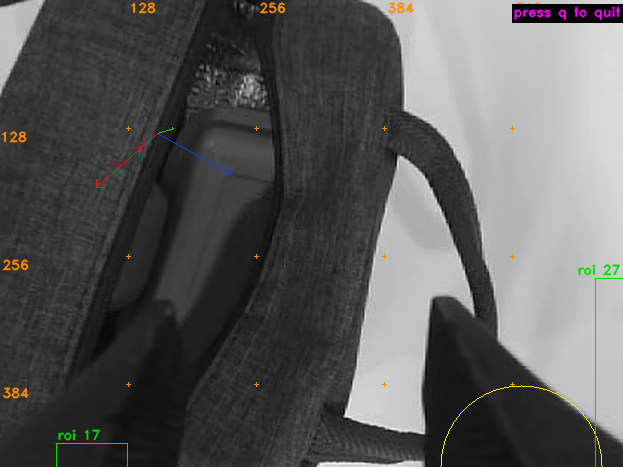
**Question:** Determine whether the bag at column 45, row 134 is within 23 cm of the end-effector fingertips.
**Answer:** yes

